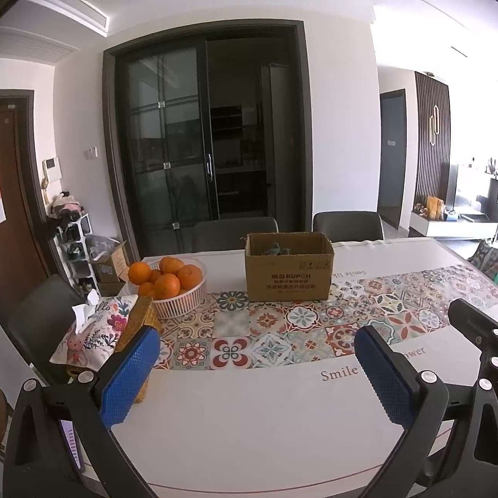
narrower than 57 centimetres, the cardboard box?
yes
